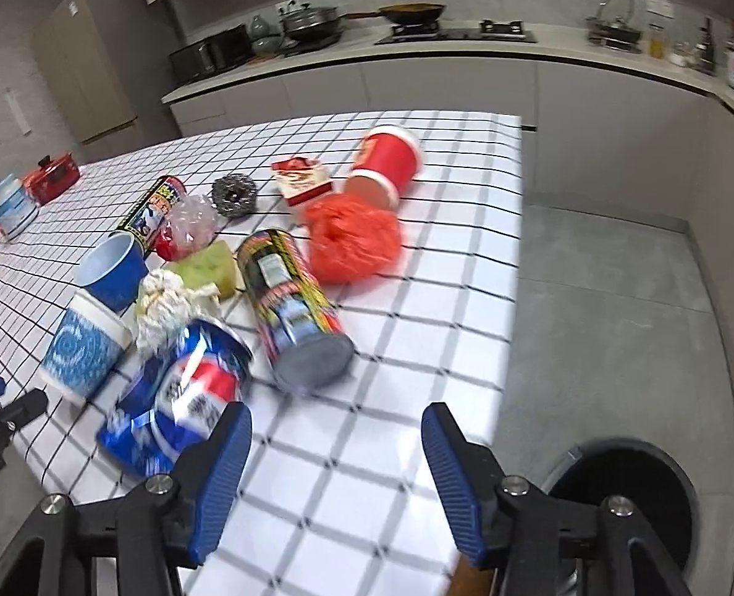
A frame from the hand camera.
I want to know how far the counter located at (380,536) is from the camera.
16.8 centimeters.
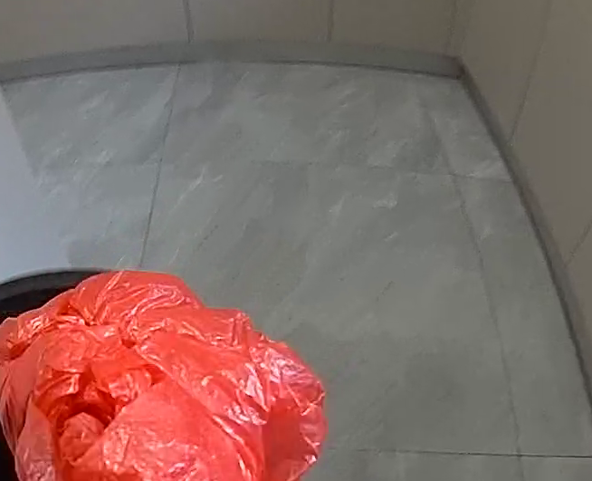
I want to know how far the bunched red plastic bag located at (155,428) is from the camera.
9.2 centimeters.
